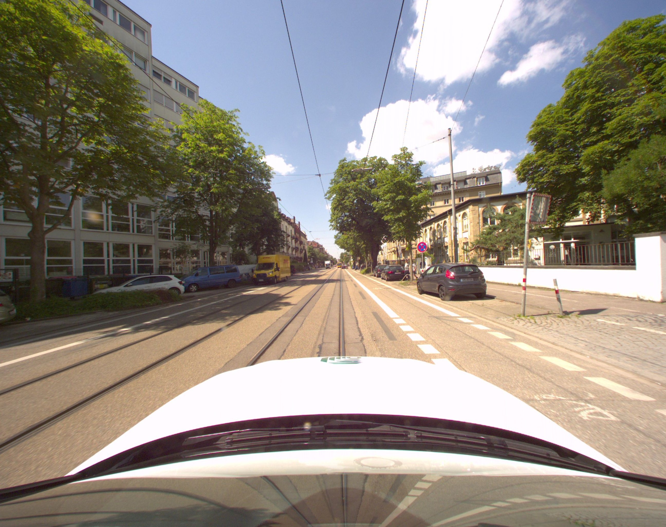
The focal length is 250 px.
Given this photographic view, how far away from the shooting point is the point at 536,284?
11.3m

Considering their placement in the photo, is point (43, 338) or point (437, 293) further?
point (437, 293)

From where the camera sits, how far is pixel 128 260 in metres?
22.2

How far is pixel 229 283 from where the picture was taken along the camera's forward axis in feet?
68.0

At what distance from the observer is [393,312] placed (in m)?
7.63

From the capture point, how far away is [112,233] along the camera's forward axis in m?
21.2

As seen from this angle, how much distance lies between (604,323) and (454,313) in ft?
10.1

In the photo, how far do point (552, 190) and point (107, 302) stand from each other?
28.8m

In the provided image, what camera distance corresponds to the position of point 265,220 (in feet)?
128

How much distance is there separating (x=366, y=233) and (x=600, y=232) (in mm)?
23056

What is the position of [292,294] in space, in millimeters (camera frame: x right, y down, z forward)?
(-2455, 1724, 13431)

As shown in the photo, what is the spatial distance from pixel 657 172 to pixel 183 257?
34.9 metres

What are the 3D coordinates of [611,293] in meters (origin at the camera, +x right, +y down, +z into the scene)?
(9.00, 1.03, 8.18)

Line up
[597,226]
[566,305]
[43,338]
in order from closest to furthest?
[43,338], [566,305], [597,226]

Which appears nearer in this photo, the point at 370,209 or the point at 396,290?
the point at 396,290

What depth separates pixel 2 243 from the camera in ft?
53.3

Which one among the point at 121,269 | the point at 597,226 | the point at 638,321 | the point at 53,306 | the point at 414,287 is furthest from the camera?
the point at 597,226

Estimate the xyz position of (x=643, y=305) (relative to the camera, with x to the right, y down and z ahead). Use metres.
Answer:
(8.24, 1.14, 6.71)

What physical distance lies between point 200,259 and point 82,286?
56.5 feet

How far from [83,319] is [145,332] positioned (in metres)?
4.50

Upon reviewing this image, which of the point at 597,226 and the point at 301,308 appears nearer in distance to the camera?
the point at 301,308

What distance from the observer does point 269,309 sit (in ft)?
29.3

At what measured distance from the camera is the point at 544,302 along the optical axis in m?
8.01
